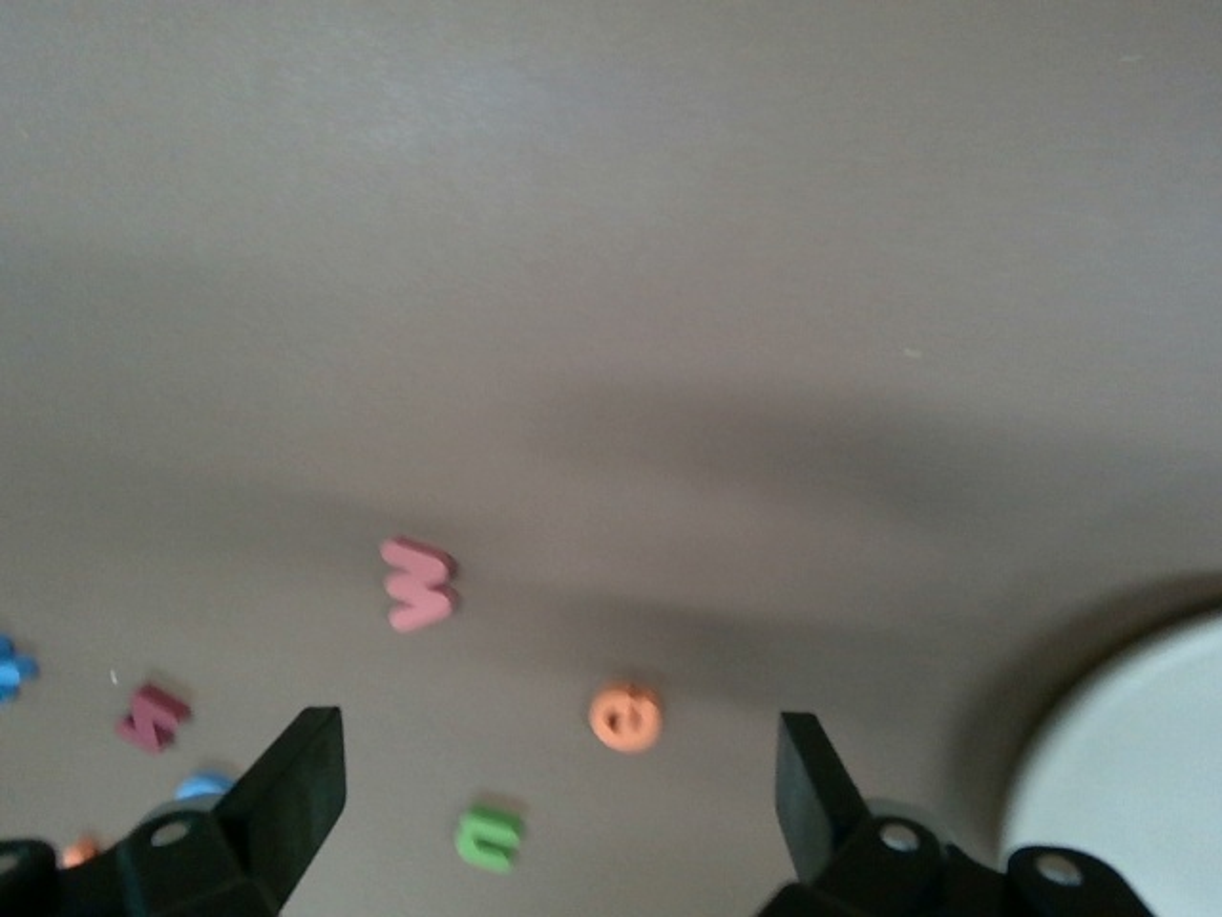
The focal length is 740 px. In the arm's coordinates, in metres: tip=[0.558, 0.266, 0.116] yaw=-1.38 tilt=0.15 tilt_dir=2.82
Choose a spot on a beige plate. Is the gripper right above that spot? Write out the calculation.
Beige plate: pixel (1127, 784)
Where the gripper would land: (606, 543)
Gap right in the picture ≈ 0.200 m
Gap up in the picture ≈ -0.095 m
Picture right, in the arm's axes = (cos(yaw), sin(yaw)) = (cos(-1.38), sin(-1.38)) = (0.190, -0.982)
Picture up, in the arm's axes = (-sin(yaw), cos(yaw)) = (0.982, 0.190)
Move = gap right · picture right + gap up · picture up = 0.200 · (0.190, -0.982) + (-0.095) · (0.982, 0.190) = (-0.055, -0.214) m
Target = tip + move = (0.558, 0.266) + (-0.055, -0.214) = (0.503, 0.052) m
Length of the move = √((-0.055)² + (-0.214)²) = 0.221 m
Lined up (within 0.02 m)? 0.221 ≥ 0.02, so no
